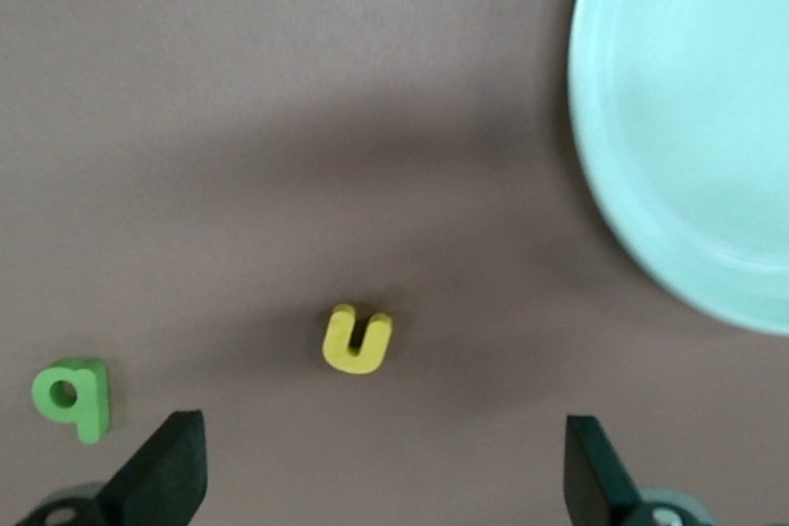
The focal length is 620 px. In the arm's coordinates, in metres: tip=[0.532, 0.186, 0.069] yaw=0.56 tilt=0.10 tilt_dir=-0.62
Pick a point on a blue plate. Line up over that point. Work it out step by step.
Blue plate: at (753, 54)
Going straight down, the gripper lands at: (394, 327)
Offset right in the image ≈ 0.131 m
Offset up in the image ≈ 0.100 m
Image right, in the arm's axes = (cos(yaw), sin(yaw)) = (cos(0.56), sin(0.56)) = (0.847, 0.531)
Image up, in the arm's axes = (-sin(yaw), cos(yaw)) = (-0.531, 0.847)
Move = offset right × image right + offset up × image up = 0.131 × (0.847, 0.531) + 0.100 × (-0.531, 0.847) = (0.058, 0.154) m
Target = tip + move = (0.532, 0.186) + (0.058, 0.154) = (0.590, 0.340) m
Length of the move = √(0.058² + 0.154²) = 0.165 m
Lined up already (within 0.02 m)? 0.165 ≥ 0.02, so no
